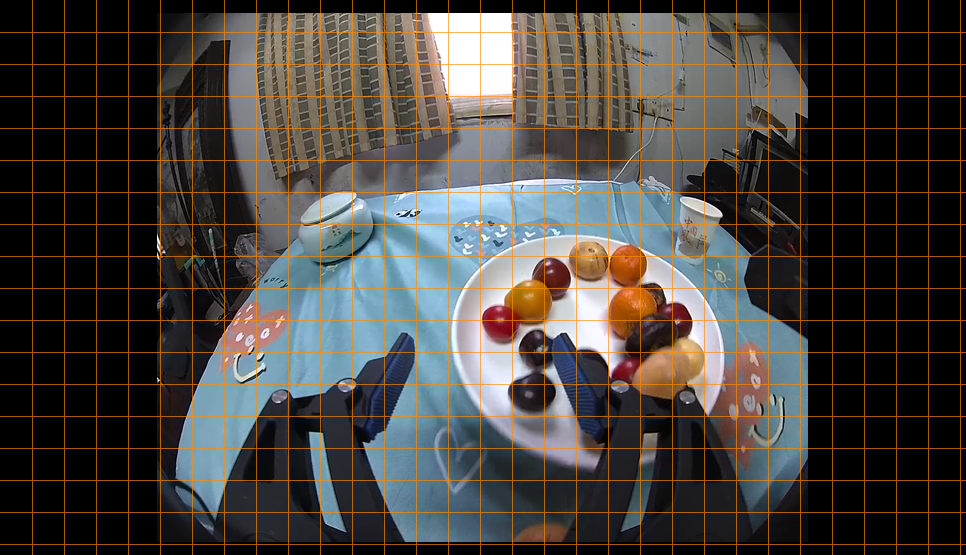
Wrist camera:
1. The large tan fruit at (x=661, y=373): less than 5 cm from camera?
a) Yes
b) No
b
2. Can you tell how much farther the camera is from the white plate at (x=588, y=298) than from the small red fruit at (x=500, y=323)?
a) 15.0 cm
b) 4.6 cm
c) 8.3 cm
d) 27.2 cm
b
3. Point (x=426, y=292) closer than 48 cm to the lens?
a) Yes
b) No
a
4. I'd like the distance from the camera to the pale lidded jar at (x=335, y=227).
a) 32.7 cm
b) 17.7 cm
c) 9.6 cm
a
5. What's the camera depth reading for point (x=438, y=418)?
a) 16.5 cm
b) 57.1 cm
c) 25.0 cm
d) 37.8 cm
a
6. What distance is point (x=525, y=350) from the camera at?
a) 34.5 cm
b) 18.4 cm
b
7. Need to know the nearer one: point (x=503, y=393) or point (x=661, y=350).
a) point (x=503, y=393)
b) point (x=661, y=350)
b
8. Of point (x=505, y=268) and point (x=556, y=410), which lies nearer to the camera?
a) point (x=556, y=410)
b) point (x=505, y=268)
a
